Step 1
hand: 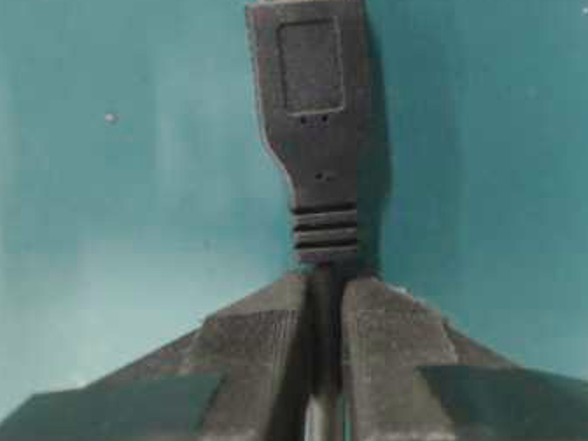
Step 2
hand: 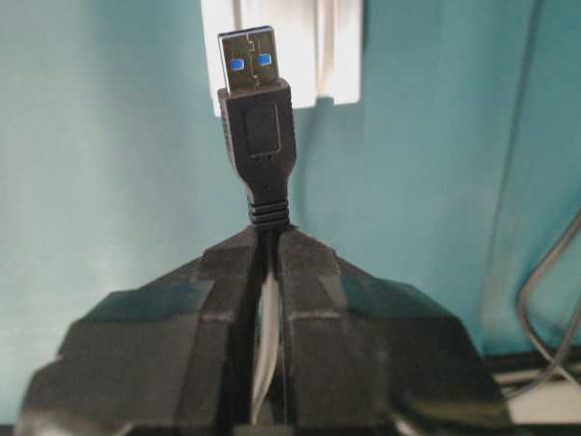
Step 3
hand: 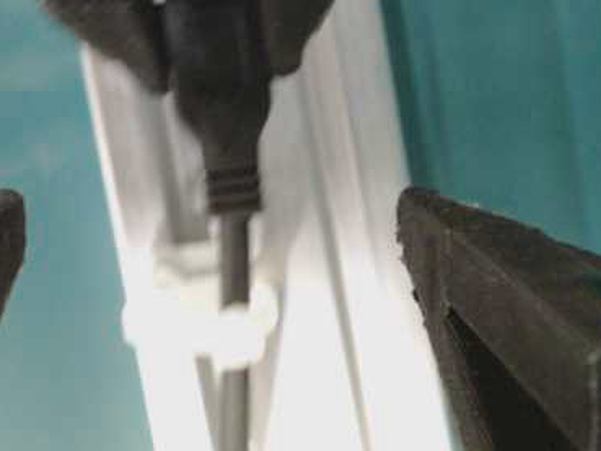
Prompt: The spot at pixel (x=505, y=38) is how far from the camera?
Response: Approx. 238 mm

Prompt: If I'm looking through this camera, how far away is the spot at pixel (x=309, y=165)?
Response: Approx. 229 mm

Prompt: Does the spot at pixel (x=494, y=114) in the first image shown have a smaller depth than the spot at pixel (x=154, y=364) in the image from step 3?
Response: Yes

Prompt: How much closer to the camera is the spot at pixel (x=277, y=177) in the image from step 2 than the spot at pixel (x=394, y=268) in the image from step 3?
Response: 79 mm

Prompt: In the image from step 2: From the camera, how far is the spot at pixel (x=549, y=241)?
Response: Approx. 342 mm

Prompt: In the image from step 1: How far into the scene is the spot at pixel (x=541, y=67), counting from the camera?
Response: Approx. 154 mm

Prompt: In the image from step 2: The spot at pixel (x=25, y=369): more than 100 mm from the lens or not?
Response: Yes

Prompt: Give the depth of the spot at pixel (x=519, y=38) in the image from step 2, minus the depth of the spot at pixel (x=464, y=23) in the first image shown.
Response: 127 mm

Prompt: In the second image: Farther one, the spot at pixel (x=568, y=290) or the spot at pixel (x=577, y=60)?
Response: The spot at pixel (x=568, y=290)

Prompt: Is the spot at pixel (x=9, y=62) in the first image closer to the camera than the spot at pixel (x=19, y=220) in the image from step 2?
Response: Yes

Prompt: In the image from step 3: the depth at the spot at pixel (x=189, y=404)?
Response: Approx. 238 mm

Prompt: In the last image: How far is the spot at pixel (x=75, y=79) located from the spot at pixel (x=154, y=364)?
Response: Approx. 66 mm

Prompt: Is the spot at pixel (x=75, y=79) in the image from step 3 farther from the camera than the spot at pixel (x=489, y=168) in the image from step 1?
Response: Yes

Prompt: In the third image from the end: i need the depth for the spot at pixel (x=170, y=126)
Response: Approx. 157 mm

